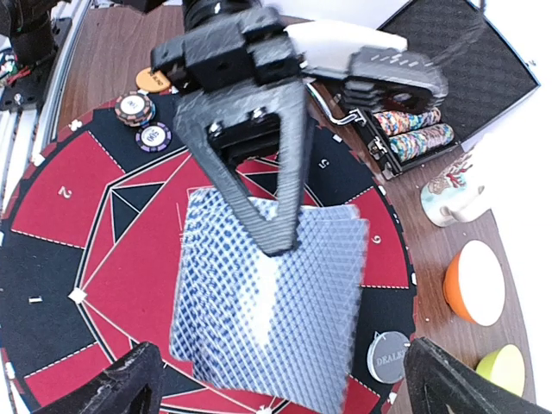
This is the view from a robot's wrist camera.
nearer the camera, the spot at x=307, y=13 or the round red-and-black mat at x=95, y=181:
the round red-and-black mat at x=95, y=181
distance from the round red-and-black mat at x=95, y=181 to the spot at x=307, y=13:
580 millimeters
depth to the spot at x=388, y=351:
285 millimeters
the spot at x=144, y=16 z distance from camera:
380 millimeters
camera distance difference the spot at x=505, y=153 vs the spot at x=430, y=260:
82 millimeters
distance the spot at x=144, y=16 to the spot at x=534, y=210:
773 millimeters
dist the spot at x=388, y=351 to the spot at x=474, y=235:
289 millimeters
